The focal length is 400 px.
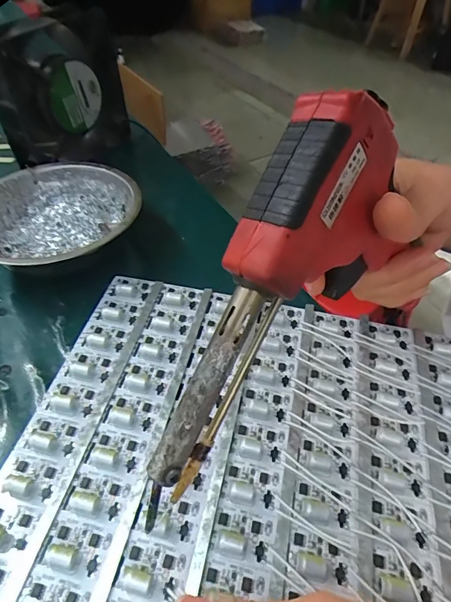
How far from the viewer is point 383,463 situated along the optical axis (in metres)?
0.208

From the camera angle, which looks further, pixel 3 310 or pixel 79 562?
pixel 3 310

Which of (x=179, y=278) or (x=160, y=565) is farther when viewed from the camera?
(x=179, y=278)

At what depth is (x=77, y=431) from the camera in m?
0.217

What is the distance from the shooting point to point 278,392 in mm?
235

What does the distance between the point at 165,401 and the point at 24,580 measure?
101 millimetres

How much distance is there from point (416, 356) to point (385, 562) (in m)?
0.120

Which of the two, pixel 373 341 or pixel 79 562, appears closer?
pixel 79 562

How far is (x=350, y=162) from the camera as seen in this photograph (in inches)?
6.17

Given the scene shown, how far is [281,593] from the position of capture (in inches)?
6.64

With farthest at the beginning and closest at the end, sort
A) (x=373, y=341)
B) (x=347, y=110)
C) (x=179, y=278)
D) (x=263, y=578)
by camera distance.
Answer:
1. (x=179, y=278)
2. (x=373, y=341)
3. (x=263, y=578)
4. (x=347, y=110)

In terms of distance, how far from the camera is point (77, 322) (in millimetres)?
274

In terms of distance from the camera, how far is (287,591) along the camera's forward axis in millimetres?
170

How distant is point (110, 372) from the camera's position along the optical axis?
0.241m

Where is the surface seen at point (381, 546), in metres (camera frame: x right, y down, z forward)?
(0.070, 0.110, 0.182)

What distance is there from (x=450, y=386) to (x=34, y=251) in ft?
0.988

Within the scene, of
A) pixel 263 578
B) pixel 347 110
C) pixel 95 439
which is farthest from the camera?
pixel 95 439

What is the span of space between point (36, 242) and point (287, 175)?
0.235m

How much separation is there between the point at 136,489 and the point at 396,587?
12.1cm

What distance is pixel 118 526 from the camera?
7.31 inches

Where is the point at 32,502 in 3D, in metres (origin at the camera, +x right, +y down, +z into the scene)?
(-0.094, 0.098, 0.193)

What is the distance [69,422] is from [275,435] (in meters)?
0.113

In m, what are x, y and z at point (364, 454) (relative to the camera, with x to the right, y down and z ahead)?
(0.072, 0.080, 0.209)
